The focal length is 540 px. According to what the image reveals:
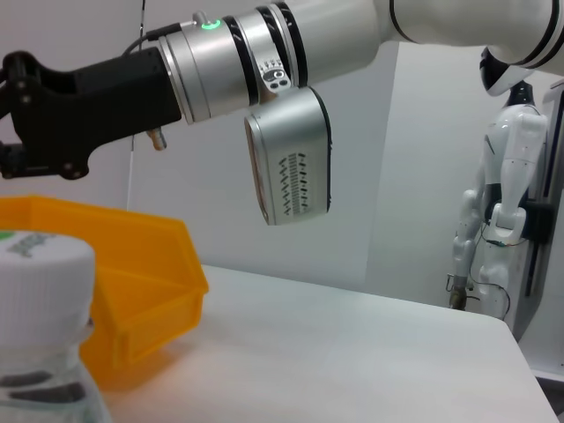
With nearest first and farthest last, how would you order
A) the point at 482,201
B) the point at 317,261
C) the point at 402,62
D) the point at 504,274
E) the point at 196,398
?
the point at 196,398
the point at 317,261
the point at 504,274
the point at 482,201
the point at 402,62

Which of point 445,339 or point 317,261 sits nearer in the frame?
point 445,339

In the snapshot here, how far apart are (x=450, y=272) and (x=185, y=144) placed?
1923 millimetres

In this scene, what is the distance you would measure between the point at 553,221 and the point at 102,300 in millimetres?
1789

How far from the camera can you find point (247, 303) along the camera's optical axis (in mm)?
685

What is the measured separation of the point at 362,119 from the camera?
31.48 inches

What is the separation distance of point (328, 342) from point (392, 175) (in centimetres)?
198.1

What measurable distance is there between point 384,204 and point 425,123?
0.40 metres

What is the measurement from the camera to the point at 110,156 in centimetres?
82.4

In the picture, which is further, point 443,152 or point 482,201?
point 443,152

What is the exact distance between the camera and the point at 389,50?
0.79m

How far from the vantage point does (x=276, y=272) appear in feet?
2.78

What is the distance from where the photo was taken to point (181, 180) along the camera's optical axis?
2.832ft

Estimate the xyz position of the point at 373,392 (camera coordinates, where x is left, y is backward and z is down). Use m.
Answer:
(-0.085, -0.472, 0.156)

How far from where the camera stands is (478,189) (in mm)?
2175

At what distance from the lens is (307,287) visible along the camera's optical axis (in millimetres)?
788

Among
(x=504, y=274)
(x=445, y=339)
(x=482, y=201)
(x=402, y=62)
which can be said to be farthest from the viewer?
(x=402, y=62)

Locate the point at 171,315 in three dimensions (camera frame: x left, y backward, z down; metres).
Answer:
(0.089, -0.457, 0.086)

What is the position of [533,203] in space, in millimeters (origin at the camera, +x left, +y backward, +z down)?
(-868, -1827, -36)

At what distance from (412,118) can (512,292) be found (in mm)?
937

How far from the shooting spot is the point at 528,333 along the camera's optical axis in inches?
74.56
